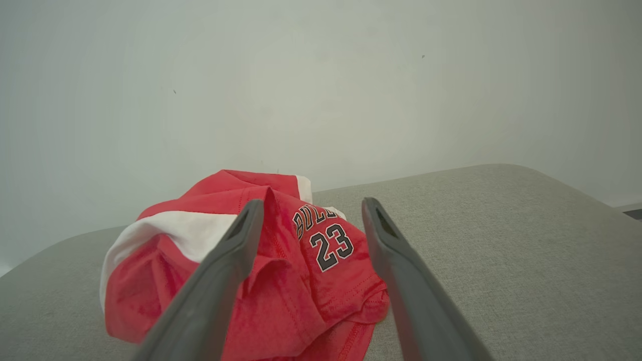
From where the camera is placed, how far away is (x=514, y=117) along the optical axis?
0.565 meters

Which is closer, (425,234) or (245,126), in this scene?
(425,234)

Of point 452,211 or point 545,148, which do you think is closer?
point 452,211

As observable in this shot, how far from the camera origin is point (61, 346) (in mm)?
240

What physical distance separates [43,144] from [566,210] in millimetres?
1124

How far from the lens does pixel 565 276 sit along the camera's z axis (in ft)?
0.698

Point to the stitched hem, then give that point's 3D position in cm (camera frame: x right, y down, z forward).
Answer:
(361, 313), at (3.5, 11.4, 20.8)

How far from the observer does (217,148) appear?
2.033ft

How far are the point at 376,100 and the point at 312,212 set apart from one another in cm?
42.5

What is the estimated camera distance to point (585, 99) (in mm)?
540

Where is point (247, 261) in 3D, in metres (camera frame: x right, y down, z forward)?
(-0.026, 0.029, 0.087)

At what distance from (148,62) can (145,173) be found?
0.281 meters

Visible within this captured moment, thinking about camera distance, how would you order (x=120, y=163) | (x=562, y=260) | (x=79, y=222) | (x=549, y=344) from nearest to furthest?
(x=549, y=344)
(x=562, y=260)
(x=120, y=163)
(x=79, y=222)

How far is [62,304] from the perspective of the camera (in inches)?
11.79

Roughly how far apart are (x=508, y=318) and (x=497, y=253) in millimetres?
75

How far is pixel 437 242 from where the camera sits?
0.911 feet

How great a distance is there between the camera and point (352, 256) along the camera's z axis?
225 millimetres

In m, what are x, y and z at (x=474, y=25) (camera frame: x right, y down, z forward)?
(0.324, -0.323, 0.500)
